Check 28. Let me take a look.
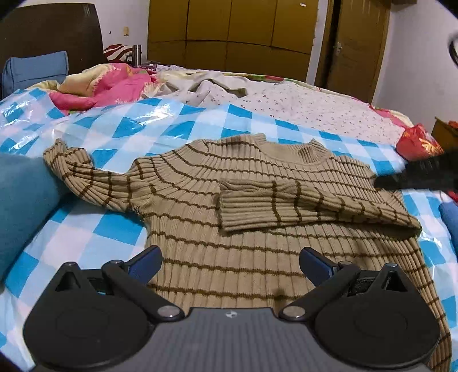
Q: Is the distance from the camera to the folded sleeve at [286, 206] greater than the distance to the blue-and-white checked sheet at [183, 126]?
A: Nope
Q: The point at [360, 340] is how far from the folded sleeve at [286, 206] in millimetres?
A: Estimated: 199 millimetres.
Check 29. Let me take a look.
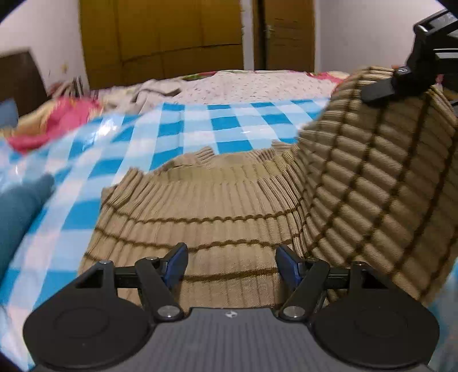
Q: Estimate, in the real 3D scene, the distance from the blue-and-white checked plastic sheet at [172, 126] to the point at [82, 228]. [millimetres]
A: It's about 272 millimetres.
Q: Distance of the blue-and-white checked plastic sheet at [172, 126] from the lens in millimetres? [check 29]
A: Close to 398 millimetres.
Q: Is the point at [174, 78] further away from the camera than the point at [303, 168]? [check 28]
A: Yep
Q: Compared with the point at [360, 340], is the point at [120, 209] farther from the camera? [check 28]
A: Yep
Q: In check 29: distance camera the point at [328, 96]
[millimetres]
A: Roughly 621 millimetres.
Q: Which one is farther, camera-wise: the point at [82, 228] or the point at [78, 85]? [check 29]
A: The point at [78, 85] lies farther out.
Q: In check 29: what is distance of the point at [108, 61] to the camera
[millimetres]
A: It's about 1505 millimetres away.
